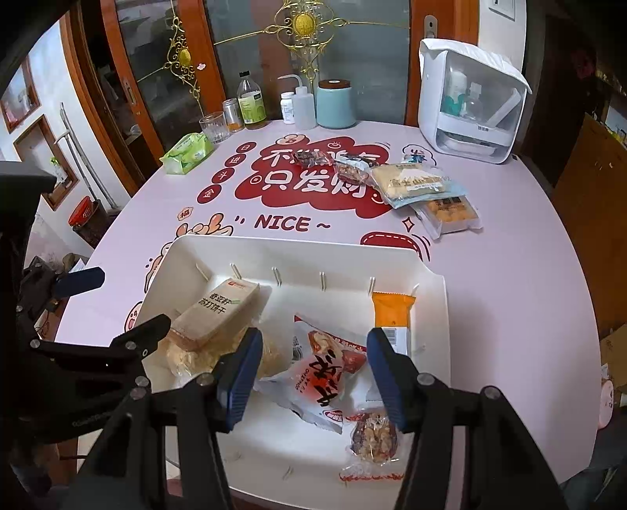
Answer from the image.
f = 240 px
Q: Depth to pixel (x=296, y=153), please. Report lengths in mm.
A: Maybe 463 millimeters.
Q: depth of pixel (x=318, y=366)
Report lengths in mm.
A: Looks like 202 millimeters.
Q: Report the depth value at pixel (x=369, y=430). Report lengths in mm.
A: Around 182 millimeters.
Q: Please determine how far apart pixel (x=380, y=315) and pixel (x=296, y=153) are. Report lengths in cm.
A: Somewhere around 37.6 centimeters.
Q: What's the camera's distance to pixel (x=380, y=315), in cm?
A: The depth is 26.3 centimeters.
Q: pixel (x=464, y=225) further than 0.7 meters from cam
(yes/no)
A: no
